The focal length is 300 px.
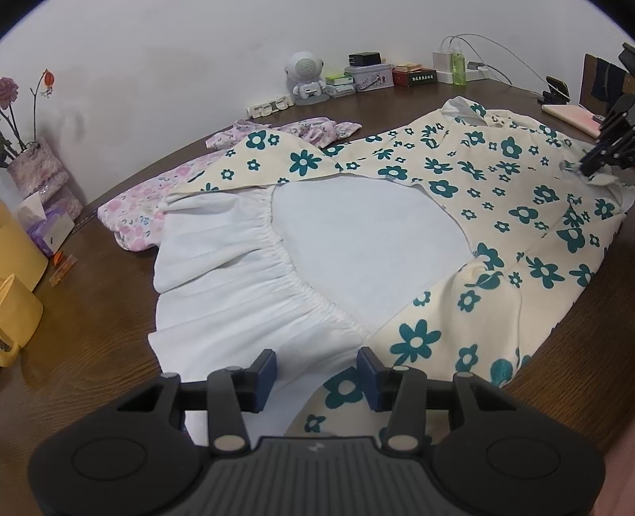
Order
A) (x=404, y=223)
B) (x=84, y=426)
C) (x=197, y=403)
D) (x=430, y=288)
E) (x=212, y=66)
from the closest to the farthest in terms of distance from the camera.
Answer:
(x=84, y=426) → (x=197, y=403) → (x=430, y=288) → (x=404, y=223) → (x=212, y=66)

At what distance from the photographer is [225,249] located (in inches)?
9.19

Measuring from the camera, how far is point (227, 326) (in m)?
0.185

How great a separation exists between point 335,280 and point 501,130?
0.315 meters

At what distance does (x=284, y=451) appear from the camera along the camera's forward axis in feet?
0.181

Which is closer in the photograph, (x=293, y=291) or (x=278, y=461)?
(x=278, y=461)

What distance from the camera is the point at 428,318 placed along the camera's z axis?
6.06 inches

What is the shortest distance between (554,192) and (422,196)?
14.8 cm

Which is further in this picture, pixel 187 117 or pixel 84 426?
pixel 187 117

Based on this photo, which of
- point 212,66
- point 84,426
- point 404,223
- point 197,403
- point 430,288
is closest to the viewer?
point 84,426

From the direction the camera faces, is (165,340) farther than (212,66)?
No

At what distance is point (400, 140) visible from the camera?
32.5cm

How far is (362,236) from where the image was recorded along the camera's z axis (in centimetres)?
22.3

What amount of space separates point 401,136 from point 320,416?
330 millimetres

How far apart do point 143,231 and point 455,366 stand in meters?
0.311

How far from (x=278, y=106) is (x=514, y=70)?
2.607 feet

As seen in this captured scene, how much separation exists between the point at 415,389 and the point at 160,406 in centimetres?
7.4

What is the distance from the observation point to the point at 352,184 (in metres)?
0.273

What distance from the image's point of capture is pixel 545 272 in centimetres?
15.9

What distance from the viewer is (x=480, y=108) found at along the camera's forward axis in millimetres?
336

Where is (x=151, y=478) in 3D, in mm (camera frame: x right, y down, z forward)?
(-31, 39, 42)

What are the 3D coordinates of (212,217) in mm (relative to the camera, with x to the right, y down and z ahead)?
(-97, -61, 274)

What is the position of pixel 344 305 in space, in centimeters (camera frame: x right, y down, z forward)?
(2.0, 1.5, 18.4)
